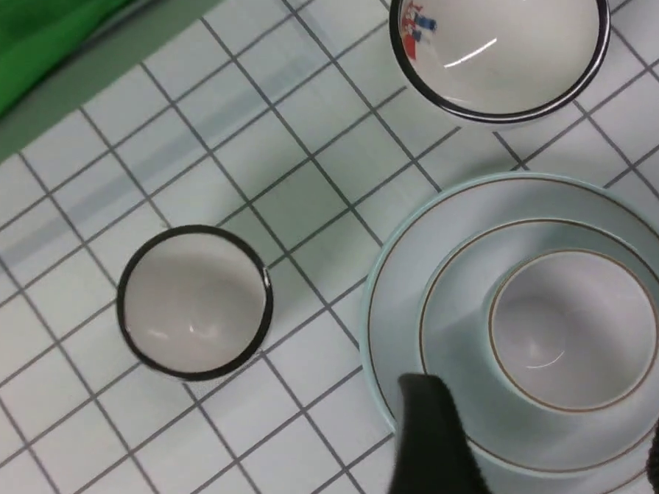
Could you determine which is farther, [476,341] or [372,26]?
[372,26]

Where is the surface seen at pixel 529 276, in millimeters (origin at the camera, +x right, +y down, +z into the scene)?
(110, 16, 374)

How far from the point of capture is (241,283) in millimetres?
352

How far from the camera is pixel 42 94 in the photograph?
1.306 ft

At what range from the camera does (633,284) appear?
0.371 m

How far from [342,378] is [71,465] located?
16.1cm

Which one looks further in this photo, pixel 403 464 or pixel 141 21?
pixel 141 21

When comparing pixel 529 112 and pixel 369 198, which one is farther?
pixel 369 198

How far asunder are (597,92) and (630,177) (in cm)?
5.3

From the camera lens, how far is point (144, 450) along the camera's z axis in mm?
369

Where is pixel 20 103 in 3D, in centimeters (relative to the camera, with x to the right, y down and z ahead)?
(-18.7, -8.7, 39.7)

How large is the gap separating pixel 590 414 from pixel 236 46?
28.9 centimetres

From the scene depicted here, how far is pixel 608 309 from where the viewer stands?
1.218 ft

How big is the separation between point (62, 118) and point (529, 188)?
0.275m

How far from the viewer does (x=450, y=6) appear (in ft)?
1.259

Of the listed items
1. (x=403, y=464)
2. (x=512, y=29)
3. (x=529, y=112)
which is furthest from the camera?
(x=512, y=29)

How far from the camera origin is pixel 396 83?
39.8 cm

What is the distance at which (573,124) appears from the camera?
1.288ft

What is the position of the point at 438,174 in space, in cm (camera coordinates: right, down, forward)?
(6.3, -4.2, 38.9)

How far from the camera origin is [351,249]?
1.257 feet

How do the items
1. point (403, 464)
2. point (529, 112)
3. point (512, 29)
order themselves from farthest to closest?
point (512, 29)
point (529, 112)
point (403, 464)

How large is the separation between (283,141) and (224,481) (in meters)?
0.197

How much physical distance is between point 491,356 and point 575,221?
0.288ft
